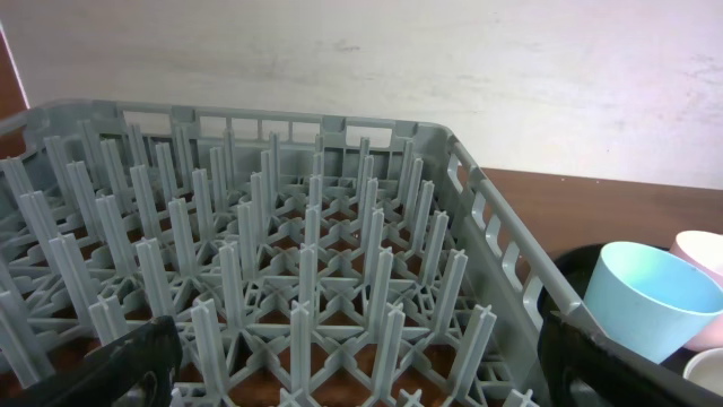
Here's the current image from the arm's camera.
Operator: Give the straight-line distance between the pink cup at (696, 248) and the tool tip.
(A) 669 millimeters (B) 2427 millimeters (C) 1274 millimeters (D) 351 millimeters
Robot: (D) 351 millimeters
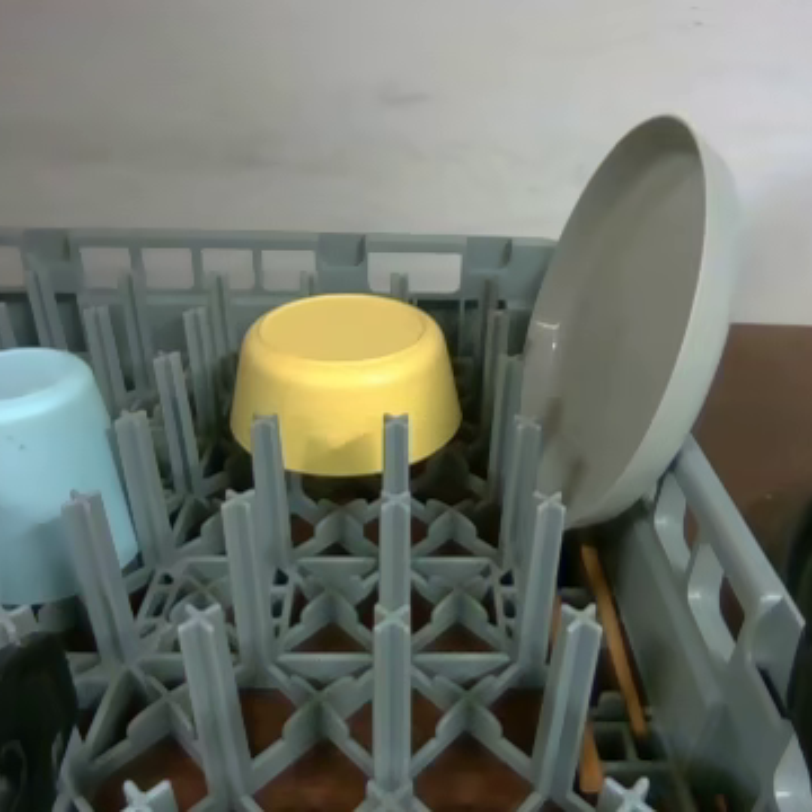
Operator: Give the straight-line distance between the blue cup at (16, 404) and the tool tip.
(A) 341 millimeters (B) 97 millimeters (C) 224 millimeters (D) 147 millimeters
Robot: (C) 224 millimeters
